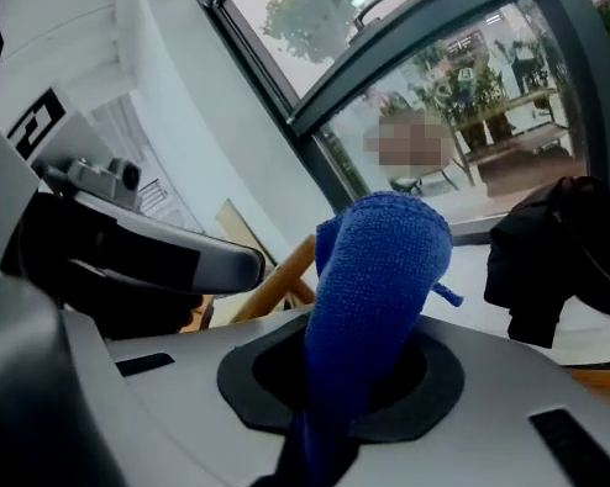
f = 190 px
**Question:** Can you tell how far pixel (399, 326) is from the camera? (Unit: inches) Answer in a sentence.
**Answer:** The depth is 2.3 inches.

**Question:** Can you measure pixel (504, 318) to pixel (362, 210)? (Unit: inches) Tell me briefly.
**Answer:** About 19.1 inches, straight-line.

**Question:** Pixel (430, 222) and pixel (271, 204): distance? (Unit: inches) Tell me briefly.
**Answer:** Somewhere around 24.4 inches.

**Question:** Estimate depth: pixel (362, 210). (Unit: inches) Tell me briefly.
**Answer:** About 2.5 inches from the camera.

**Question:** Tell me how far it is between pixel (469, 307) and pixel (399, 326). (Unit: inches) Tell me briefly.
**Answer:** Estimated: 19.0 inches.

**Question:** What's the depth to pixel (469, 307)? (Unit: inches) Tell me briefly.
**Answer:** Around 13.6 inches.

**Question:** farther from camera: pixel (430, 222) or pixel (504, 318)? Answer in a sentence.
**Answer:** I think pixel (504, 318).

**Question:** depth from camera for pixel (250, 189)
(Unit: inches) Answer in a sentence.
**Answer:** The camera is 23.8 inches from pixel (250, 189).

